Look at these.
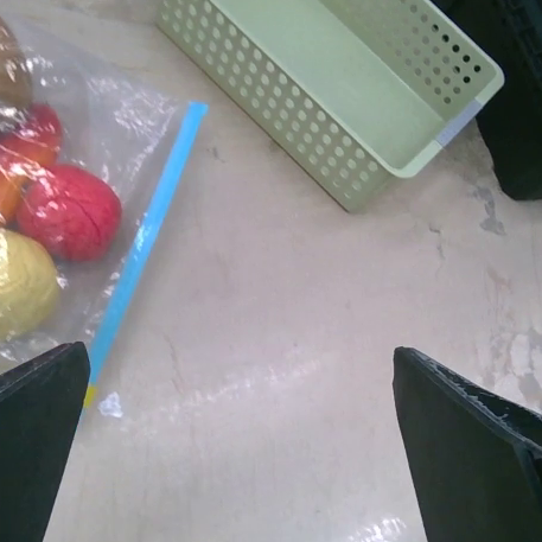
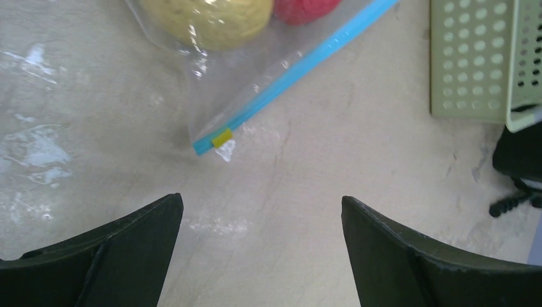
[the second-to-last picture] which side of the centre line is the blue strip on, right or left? Left.
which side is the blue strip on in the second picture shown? Right.
